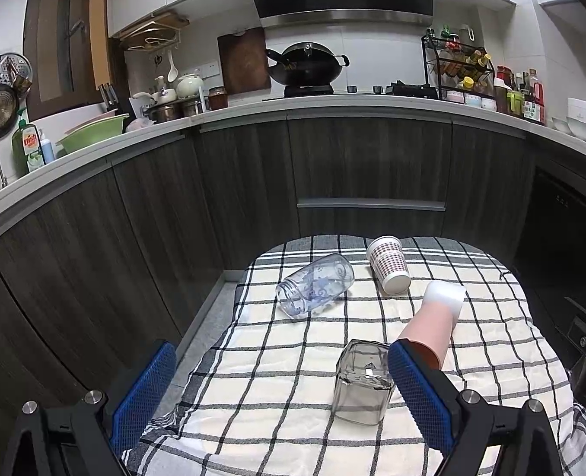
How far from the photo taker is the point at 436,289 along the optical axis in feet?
1.169

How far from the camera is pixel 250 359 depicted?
34.8 centimetres

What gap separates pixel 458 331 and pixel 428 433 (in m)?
0.370

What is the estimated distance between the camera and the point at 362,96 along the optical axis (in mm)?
773

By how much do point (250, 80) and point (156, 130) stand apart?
0.823 meters

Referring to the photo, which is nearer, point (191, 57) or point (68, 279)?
point (68, 279)

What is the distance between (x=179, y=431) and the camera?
244 mm

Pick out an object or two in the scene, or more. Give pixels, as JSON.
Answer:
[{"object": "green bottle", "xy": [27, 146]}, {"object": "square clear glass", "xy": [363, 384]}]

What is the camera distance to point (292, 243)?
63.4cm

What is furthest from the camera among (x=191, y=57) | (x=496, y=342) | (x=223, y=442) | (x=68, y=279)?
(x=191, y=57)

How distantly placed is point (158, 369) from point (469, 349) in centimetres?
41.1

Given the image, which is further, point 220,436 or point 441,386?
point 220,436

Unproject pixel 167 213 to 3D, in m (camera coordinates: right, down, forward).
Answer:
(-0.424, -0.092, 0.828)

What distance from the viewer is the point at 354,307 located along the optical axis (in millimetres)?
429

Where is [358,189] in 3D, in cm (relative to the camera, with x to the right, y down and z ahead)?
(24.3, -18.5, 96.6)

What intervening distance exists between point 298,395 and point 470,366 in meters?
0.251

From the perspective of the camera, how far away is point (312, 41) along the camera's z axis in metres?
1.162

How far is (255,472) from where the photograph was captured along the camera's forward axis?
0.642ft
